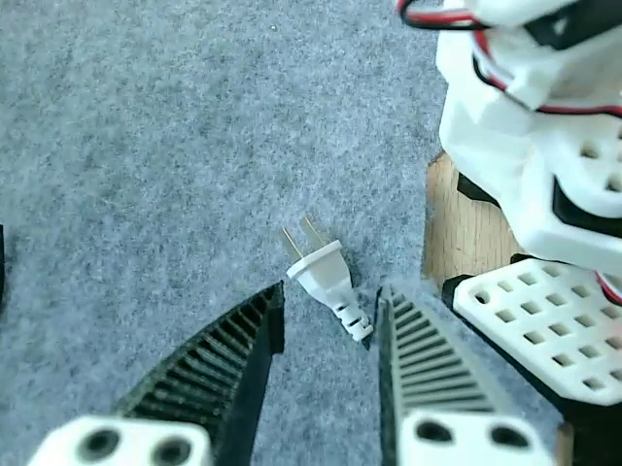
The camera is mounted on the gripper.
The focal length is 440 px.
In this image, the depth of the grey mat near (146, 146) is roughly 0.218 m.
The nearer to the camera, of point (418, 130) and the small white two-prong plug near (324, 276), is the small white two-prong plug near (324, 276).
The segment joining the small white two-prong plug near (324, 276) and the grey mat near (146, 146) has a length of 0.117 m.
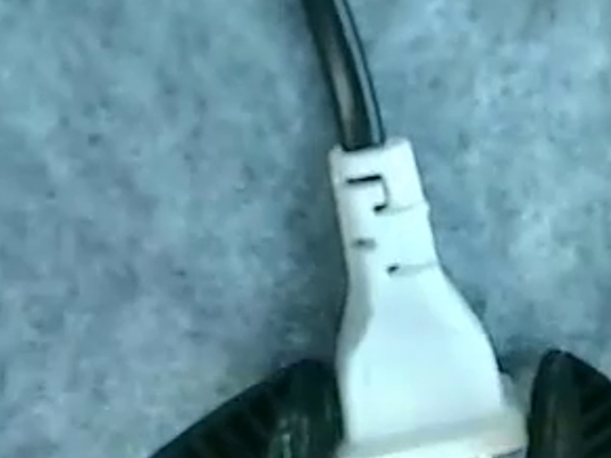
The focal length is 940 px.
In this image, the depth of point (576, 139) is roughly 0.107 m.
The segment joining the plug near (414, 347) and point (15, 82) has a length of 0.051 m.
